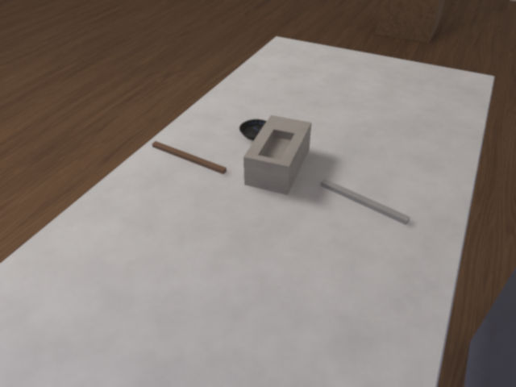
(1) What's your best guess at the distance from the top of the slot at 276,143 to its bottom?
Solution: 1.4 centimeters
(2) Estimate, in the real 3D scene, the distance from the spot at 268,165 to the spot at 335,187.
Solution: 10.7 centimeters
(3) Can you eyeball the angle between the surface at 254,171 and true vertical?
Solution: 0 deg
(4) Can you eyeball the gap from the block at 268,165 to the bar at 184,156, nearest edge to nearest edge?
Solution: 3.8 centimeters
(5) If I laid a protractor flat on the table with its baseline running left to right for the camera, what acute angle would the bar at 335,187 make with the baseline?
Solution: 38 deg
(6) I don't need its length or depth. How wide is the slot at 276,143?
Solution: 3.4 centimeters
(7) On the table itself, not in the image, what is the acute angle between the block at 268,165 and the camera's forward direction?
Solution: 20 deg
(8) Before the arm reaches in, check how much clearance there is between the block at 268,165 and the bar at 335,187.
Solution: 4.0 centimeters
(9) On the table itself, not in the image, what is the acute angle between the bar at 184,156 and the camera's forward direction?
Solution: 59 deg
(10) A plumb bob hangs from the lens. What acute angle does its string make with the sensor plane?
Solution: 41 deg
